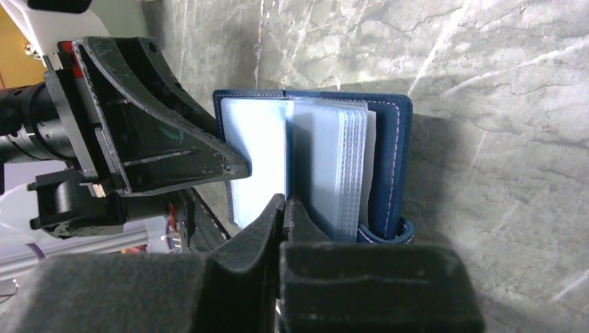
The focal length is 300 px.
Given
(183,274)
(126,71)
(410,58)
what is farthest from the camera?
(126,71)

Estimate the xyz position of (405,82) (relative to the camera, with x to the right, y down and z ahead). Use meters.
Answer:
(0.042, -0.032, 0.119)

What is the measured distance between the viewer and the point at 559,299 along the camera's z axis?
0.087 metres

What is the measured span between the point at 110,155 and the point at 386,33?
0.176 meters

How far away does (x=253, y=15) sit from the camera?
0.679ft

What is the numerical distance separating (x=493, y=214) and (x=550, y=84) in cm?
4.2

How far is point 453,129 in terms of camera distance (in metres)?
0.106

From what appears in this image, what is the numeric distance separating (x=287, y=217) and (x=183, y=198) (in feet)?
1.006

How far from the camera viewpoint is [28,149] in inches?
8.19

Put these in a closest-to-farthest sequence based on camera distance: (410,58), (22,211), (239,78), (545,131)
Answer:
1. (545,131)
2. (410,58)
3. (239,78)
4. (22,211)

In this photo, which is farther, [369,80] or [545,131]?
[369,80]

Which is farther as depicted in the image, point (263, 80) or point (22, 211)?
point (22, 211)

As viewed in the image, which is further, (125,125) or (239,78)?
(239,78)

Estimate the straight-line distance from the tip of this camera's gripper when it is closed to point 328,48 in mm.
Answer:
80

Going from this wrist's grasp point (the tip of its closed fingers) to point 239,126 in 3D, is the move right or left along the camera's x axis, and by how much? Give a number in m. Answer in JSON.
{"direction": "left", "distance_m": 0.034}

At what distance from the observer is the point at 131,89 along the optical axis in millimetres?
180

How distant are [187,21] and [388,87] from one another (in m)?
0.278

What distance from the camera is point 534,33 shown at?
84 mm

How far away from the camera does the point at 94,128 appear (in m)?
0.191

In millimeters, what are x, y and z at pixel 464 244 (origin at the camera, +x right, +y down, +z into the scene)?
(59, 29, 107)

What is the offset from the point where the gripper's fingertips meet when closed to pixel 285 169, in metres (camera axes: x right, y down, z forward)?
(-0.003, -0.016, 0.027)

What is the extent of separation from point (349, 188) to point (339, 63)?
6.6cm

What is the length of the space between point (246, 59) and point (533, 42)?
180mm

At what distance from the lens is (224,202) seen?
297 millimetres

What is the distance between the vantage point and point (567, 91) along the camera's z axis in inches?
3.15

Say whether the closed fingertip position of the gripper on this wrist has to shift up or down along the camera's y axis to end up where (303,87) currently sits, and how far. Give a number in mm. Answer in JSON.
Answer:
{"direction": "up", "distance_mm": 63}

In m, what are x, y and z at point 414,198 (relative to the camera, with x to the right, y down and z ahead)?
(0.046, 0.014, 0.122)
